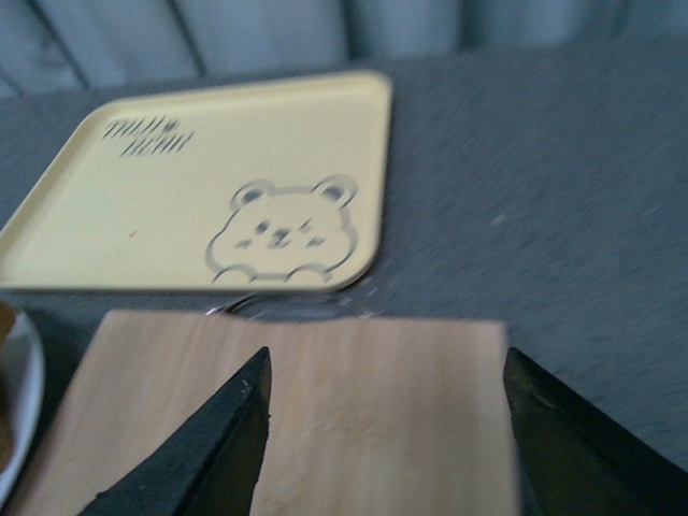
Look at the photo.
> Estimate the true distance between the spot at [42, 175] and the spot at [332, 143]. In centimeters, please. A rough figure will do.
28 centimeters
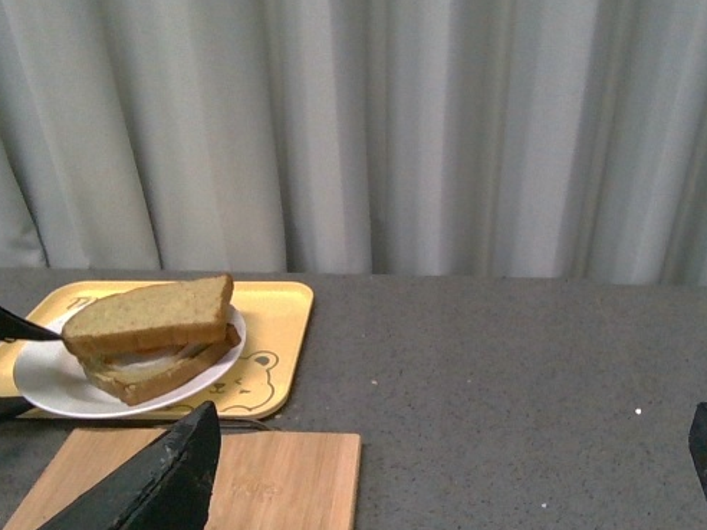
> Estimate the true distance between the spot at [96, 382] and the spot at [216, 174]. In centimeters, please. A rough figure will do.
27 centimeters
